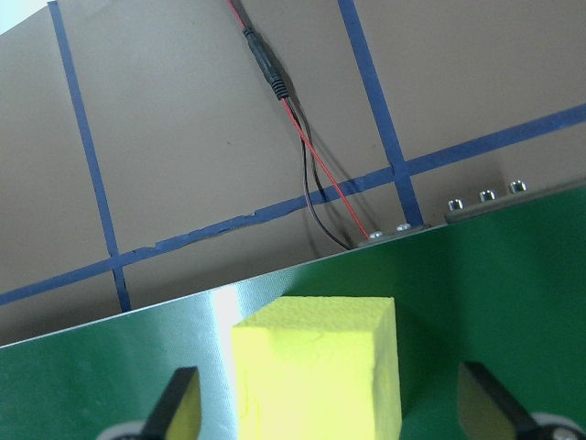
Camera distance of pixel (x=486, y=89)? Use centimeters. Digits only.
25.7
I'm trying to tell which is farther from the camera, pixel (x=103, y=77) or pixel (x=337, y=298).
pixel (x=103, y=77)
Distance of pixel (x=135, y=313) from the lens? Use centimeters. Digits only.
26.0
Please report the distance between the lens and pixel (x=229, y=322). Use centimeters. Digits only.
23.9
Work out how far pixel (x=228, y=305) is from the camera's viewpoint. Use centimeters. Digits only.
23.9
Find out if pixel (x=444, y=39) is farther than 35 centimetres from the camera
No.
What's the distance between pixel (x=103, y=77) and pixel (x=337, y=298)? Use centimeters. Digits only.
27.6
